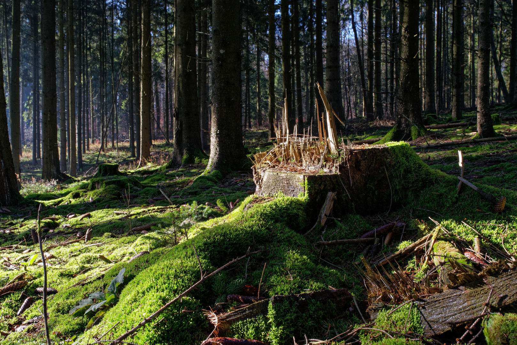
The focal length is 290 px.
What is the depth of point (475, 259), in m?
2.049
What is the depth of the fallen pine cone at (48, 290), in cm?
274.6
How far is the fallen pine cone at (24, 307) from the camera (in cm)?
258.8
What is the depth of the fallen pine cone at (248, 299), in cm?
198.6
